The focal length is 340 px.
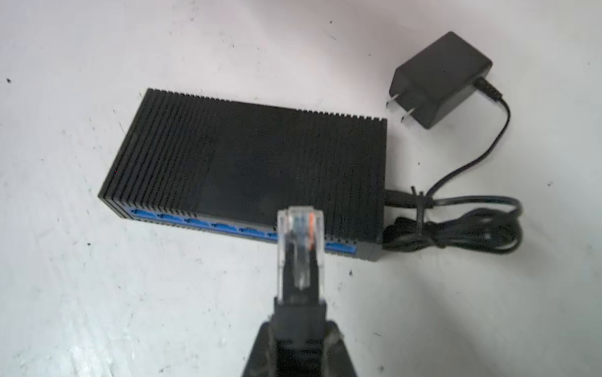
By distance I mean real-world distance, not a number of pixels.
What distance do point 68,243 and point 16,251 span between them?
0.088 ft

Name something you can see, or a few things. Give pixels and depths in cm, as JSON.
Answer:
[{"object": "plug", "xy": [299, 245], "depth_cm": 9.1}, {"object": "power adapter", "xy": [439, 79], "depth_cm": 19.4}, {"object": "switch", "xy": [245, 155], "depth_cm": 17.6}]

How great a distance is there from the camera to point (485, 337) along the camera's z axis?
16.7cm

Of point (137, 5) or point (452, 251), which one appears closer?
point (452, 251)

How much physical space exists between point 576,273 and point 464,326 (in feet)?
0.213

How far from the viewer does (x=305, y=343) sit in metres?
0.088

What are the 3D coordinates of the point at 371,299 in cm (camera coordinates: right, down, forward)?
(3.4, 5.0, 17.4)

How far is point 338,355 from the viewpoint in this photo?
0.274 ft

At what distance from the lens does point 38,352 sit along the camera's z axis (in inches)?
6.63

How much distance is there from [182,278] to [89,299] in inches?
1.83

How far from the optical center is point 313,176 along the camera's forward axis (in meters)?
0.171

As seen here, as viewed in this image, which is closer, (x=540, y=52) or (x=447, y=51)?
(x=447, y=51)

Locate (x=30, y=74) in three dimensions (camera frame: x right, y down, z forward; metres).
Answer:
(-0.193, -0.077, 0.233)

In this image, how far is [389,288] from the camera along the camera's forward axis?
0.176 meters

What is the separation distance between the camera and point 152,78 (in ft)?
0.753

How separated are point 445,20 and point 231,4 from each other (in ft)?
0.549

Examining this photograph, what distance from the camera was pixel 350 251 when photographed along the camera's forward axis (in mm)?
174

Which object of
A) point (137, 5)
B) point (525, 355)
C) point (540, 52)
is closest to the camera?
point (525, 355)
